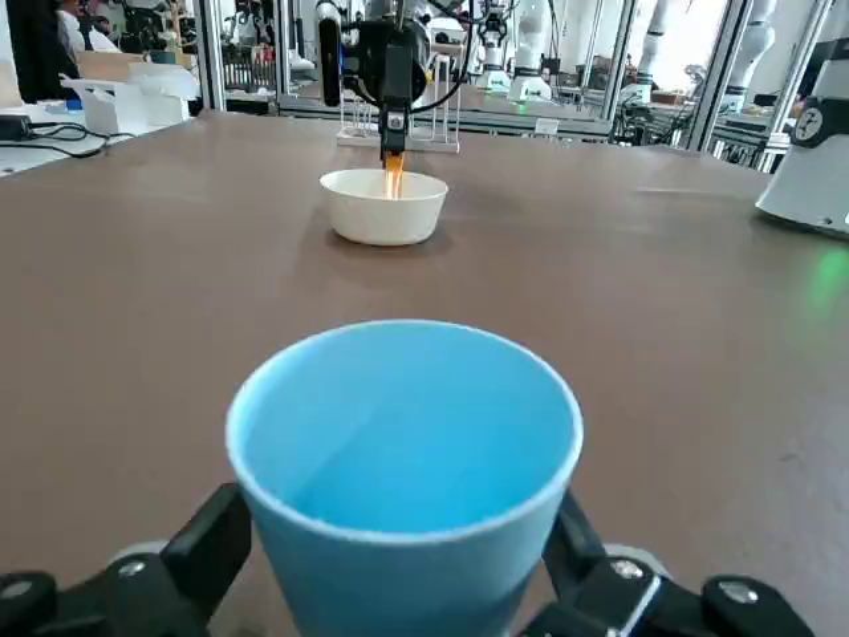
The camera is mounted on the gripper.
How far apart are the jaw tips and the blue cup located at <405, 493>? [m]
0.002 meters
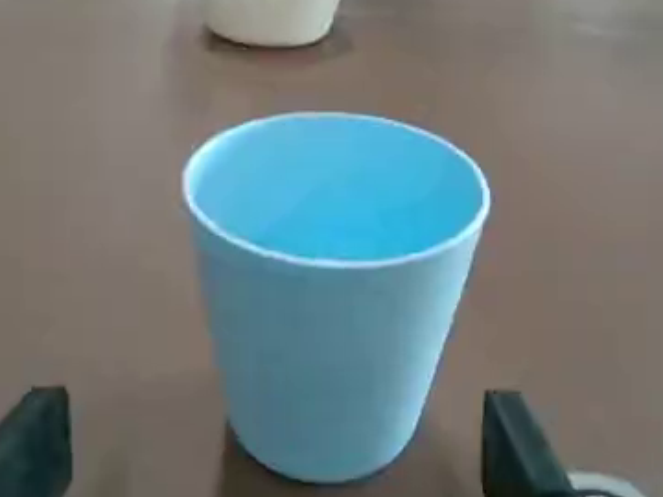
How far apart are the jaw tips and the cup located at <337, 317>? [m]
0.022 meters
